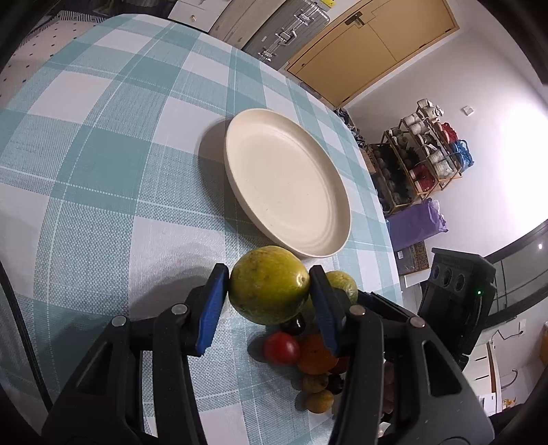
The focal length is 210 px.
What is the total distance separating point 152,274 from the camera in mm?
124

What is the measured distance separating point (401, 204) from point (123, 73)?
191.0 cm

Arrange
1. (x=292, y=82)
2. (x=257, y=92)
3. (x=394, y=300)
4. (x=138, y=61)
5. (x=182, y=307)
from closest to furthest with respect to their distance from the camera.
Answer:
(x=182, y=307) → (x=138, y=61) → (x=257, y=92) → (x=394, y=300) → (x=292, y=82)

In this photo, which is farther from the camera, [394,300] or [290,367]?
[394,300]

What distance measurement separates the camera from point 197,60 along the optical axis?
0.254 meters

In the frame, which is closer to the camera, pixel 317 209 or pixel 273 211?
pixel 273 211

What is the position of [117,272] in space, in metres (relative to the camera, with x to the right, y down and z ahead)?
(-0.099, 0.037, 0.108)

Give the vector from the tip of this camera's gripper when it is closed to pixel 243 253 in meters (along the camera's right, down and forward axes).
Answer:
(-0.022, -0.002, 0.048)

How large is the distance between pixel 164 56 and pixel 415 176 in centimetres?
185.2

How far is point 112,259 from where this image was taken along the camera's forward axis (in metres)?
0.109

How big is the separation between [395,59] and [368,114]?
1004 mm

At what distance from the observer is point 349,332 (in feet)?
0.218

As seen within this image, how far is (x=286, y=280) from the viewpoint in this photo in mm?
104

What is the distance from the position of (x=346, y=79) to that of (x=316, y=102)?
262.9 cm

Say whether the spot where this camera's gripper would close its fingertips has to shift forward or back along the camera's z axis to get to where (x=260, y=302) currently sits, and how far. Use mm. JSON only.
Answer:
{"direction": "back", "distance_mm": 29}

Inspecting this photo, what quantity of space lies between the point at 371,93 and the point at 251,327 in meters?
3.355

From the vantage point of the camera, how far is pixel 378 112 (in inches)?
91.73

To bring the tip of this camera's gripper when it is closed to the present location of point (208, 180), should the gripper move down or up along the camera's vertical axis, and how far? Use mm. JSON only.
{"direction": "up", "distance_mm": 66}

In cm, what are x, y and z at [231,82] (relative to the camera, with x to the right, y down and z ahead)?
(-5.9, -21.0, 28.2)

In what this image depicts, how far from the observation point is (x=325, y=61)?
212.6 cm

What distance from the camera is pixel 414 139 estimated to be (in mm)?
1435

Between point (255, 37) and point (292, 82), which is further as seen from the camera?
point (255, 37)

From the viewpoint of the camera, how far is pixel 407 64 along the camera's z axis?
193.5 centimetres

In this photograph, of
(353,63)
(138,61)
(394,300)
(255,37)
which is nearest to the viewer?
(138,61)

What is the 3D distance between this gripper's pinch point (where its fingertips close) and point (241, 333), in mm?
64

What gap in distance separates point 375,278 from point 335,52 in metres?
2.816

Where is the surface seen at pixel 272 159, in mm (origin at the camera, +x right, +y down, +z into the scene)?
(4, -67, 249)
